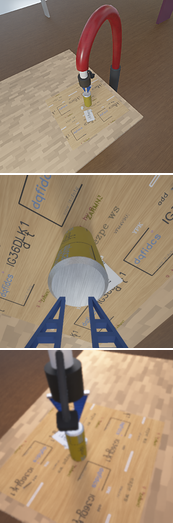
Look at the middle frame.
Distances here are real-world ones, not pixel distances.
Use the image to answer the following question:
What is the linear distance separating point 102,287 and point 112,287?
0.584 feet

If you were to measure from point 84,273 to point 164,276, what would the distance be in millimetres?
240

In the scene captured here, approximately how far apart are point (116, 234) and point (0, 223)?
20.0 centimetres

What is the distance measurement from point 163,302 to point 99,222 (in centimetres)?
24.5

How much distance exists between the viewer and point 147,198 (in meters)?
0.20

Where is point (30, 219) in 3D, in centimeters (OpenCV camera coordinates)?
(-9.4, -7.0, 20.4)

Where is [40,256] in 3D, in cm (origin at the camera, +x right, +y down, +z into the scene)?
(-8.7, -1.0, 23.4)

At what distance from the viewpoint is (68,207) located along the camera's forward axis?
0.20 metres

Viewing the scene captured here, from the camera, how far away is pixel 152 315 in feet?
1.06

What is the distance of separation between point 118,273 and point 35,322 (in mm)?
244

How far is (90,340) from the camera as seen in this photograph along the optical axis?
13.99 inches

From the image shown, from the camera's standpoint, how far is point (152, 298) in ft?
0.98

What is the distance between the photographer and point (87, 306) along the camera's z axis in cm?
29.7

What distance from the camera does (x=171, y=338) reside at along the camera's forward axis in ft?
5.16

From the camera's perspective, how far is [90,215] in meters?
0.21

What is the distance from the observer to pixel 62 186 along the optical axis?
18.6cm

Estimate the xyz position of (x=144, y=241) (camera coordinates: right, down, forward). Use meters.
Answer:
(0.105, -0.037, 0.233)
